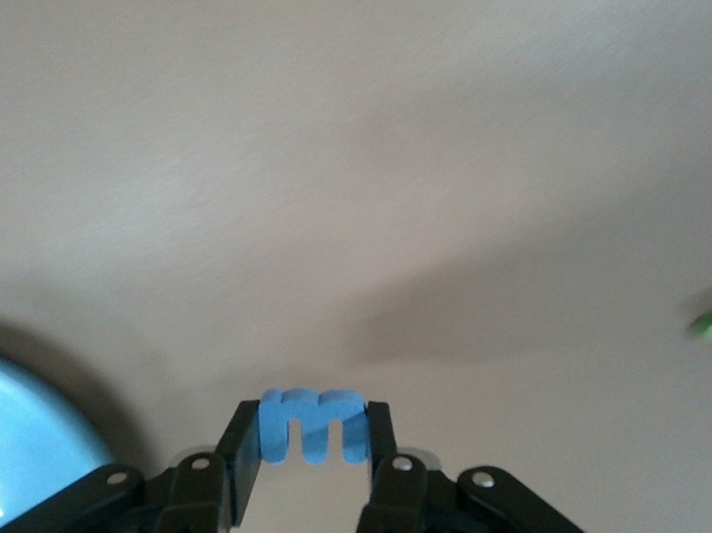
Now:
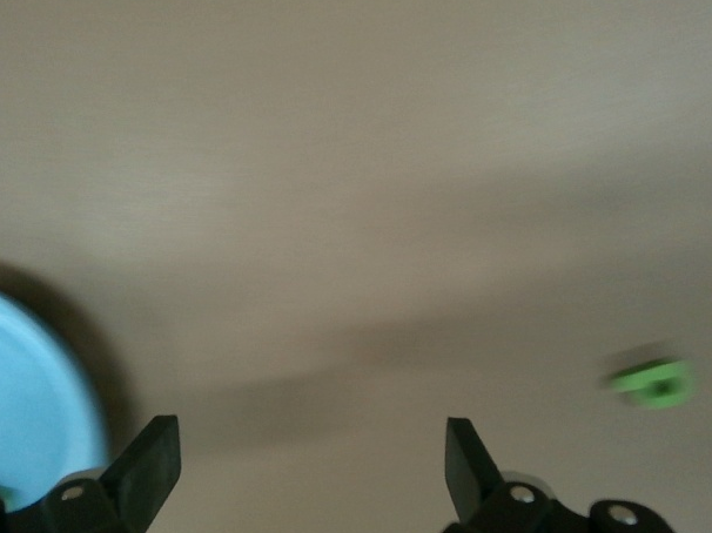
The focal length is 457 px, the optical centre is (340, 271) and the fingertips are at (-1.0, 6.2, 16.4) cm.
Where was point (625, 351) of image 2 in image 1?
[701, 292]
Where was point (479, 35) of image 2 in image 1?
out of view
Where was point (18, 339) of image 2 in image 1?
[9, 394]
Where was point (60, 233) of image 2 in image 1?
[26, 274]
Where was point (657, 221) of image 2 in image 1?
out of view
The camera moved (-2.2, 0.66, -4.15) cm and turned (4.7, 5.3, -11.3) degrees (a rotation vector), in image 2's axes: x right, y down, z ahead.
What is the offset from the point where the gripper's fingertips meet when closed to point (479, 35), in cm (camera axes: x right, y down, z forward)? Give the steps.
Same point in image 1: out of view, so can't triangulate
Depth ≈ 22.1 cm
Right of the camera = (x − centre x) × depth / focal length = (479 − 340) × 22.1 / 457 = 6.7 cm
Down from the camera = (y − centre y) × depth / focal length = (35 − 271) × 22.1 / 457 = -11.4 cm
Offset = (right, down, depth) − fingertips = (6.7, -11.4, 22.1) − (-1.0, 6.2, 16.4) = (7.7, -17.6, 5.7) cm
Would the fingertips close on that exact spot? no
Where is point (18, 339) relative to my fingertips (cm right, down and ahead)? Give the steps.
Same point in image 1: (9, 394)
Lens distortion: small
Without the rotation = (9, 394) rotated by (-4.7, -5.3, 11.3) degrees = (-92, 367)
Shift in x = -92 − 18 = -110 px
Pixels from centre = -92 − 340 = -432 px
Depth = (focal length × move right − pixels from centre × move ahead) / shift = (457 × (-2.2) − (-432) × (-4.15)) / (-110) = (-1005.4 − 1792.8) / (-110) = -2798.2 / (-110) = 25.4 cm
Right of the camera ≈ -18.1 cm
Down from the camera ≈ 3.9 cm
Offset = (right, down, depth) − fingertips = (-18.1, 3.9, 25.4) − (-1.0, 6.2, 16.4) = (-17.1, -2.3, 9.0) cm
Would the fingertips close on that exact spot? no
